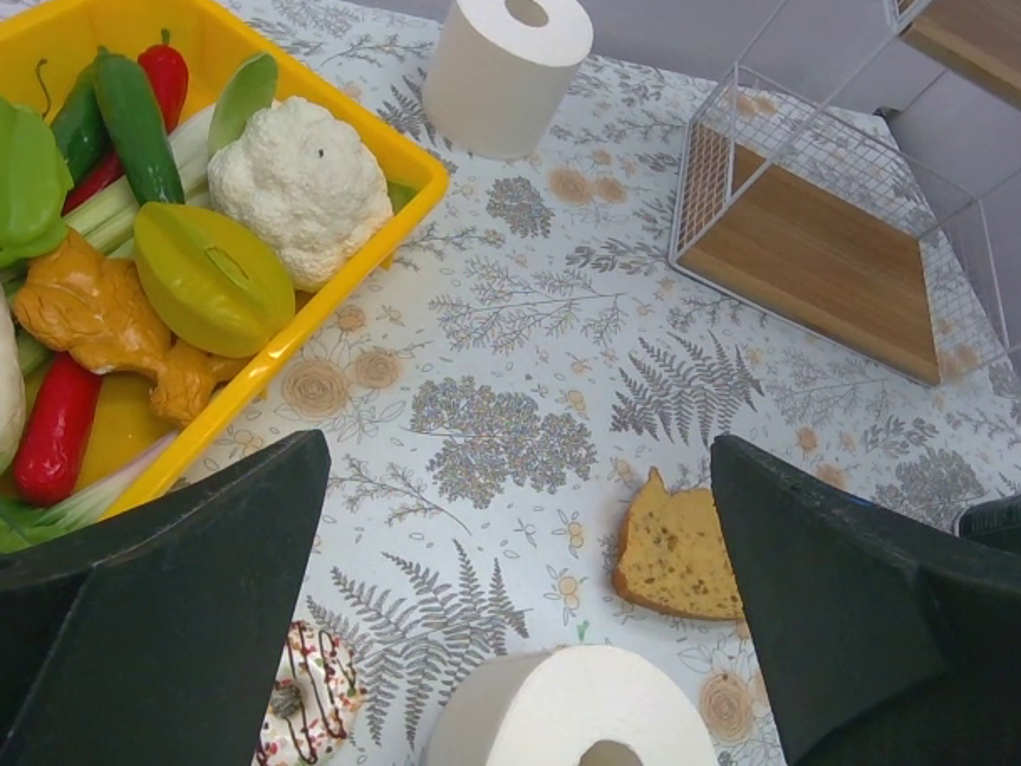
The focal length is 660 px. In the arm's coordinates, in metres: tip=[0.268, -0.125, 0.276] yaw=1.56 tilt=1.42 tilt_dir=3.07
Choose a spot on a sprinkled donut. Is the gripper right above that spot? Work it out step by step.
Sprinkled donut: at (314, 703)
Going straight down, the gripper lands at: (336, 624)
Error right in the picture ≈ -0.009 m
Error up in the picture ≈ -0.040 m
Picture right, in the arm's axes = (cos(yaw), sin(yaw)) = (cos(1.56), sin(1.56)) = (0.011, 1.000)
Picture up, in the arm's axes = (-sin(yaw), cos(yaw)) = (-1.000, 0.011)
Move = error right * picture right + error up * picture up = -0.009 * (0.011, 1.000) + (-0.040) * (-1.000, 0.011) = (0.040, -0.009) m
Target = tip + move = (0.268, -0.125) + (0.040, -0.009) = (0.308, -0.134) m
Length of the move = sqrt(0.040^2 + (-0.009)^2) = 0.041 m
Lined up (within 0.02 m)? 0.041 >= 0.02, so no
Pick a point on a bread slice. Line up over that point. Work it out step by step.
Bread slice: at (673, 572)
Going straight down, the gripper lands at: (336, 624)
Error right in the picture ≈ 0.198 m
Error up in the picture ≈ 0.040 m
Picture right, in the arm's axes = (cos(yaw), sin(yaw)) = (cos(1.56), sin(1.56)) = (0.011, 1.000)
Picture up, in the arm's axes = (-sin(yaw), cos(yaw)) = (-1.000, 0.011)
Move = error right * picture right + error up * picture up = 0.198 * (0.011, 1.000) + 0.040 * (-1.000, 0.011) = (-0.038, 0.198) m
Target = tip + move = (0.268, -0.125) + (-0.038, 0.198) = (0.230, 0.073) m
Length of the move = sqrt((-0.038)^2 + 0.198^2) = 0.202 m
Lined up to begin with (within 0.02 m)? 0.202 >= 0.02, so no
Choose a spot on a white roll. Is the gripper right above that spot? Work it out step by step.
White roll: at (515, 41)
Going straight down, the gripper lands at: (336, 624)
Error right in the picture ≈ 0.050 m
Error up in the picture ≈ 0.376 m
Picture right, in the arm's axes = (cos(yaw), sin(yaw)) = (cos(1.56), sin(1.56)) = (0.011, 1.000)
Picture up, in the arm's axes = (-sin(yaw), cos(yaw)) = (-1.000, 0.011)
Move = error right * picture right + error up * picture up = 0.050 * (0.011, 1.000) + 0.376 * (-1.000, 0.011) = (-0.375, 0.054) m
Target = tip + move = (0.268, -0.125) + (-0.375, 0.054) = (-0.107, -0.071) m
Length of the move = sqrt((-0.375)^2 + 0.054^2) = 0.379 m
Lined up (within 0.02 m)? 0.379 >= 0.02, so no
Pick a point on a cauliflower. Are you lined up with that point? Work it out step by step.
Cauliflower: at (299, 178)
Going straight down, the gripper lands at: (336, 624)
Error right in the picture ≈ -0.067 m
Error up in the picture ≈ 0.215 m
Picture right, in the arm's axes = (cos(yaw), sin(yaw)) = (cos(1.56), sin(1.56)) = (0.011, 1.000)
Picture up, in the arm's axes = (-sin(yaw), cos(yaw)) = (-1.000, 0.011)
Move = error right * picture right + error up * picture up = -0.067 * (0.011, 1.000) + 0.215 * (-1.000, 0.011) = (-0.216, -0.065) m
Target = tip + move = (0.268, -0.125) + (-0.216, -0.065) = (0.052, -0.190) m
Length of the move = sqrt((-0.216)^2 + (-0.065)^2) = 0.226 m
Lined up (within 0.02 m)? 0.226 >= 0.02, so no
